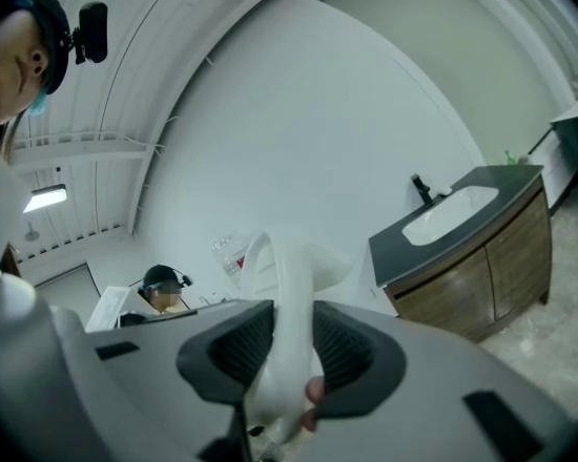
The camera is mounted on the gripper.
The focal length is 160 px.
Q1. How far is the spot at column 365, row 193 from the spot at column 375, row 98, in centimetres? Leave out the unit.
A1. 53.5

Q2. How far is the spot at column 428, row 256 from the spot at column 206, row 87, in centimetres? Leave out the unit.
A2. 177.5

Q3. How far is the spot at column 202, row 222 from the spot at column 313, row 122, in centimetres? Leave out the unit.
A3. 121.8

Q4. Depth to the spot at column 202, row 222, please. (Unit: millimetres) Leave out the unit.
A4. 1348

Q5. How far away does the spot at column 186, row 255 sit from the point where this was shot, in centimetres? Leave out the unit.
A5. 162.2

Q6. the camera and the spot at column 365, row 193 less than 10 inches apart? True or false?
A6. False

